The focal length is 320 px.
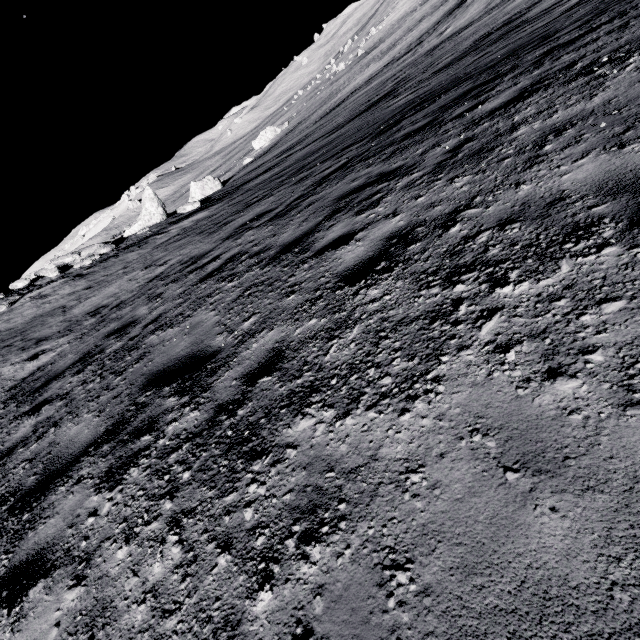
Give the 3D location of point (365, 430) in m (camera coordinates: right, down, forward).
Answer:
(0.25, 0.61, 1.77)

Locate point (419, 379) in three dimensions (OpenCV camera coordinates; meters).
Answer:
(0.57, 0.34, 1.84)

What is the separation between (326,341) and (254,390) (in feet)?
2.33

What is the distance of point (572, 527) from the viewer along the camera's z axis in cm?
107

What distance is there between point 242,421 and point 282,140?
2273 inches

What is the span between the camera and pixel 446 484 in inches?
53.7

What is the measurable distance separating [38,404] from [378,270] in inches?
250

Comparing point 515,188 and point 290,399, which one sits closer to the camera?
point 290,399

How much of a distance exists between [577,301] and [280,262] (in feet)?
11.8

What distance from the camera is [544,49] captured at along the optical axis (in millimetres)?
6547

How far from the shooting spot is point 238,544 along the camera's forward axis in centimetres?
166

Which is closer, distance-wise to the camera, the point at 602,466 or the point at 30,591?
the point at 602,466

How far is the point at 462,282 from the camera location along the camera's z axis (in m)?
2.26

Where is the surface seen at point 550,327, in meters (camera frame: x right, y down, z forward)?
(1.19, 0.04, 1.65)

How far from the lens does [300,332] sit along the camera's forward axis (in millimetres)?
2902

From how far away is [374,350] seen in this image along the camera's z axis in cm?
222

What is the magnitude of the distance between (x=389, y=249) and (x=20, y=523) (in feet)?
14.3

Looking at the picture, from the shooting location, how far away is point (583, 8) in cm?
864

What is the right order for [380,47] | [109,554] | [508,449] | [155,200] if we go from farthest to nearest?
[380,47] > [155,200] > [109,554] > [508,449]

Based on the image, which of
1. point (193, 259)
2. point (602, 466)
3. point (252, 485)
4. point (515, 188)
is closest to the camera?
point (602, 466)

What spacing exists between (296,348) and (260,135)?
243 ft

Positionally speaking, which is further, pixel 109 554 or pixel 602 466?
pixel 109 554

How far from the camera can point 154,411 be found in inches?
128
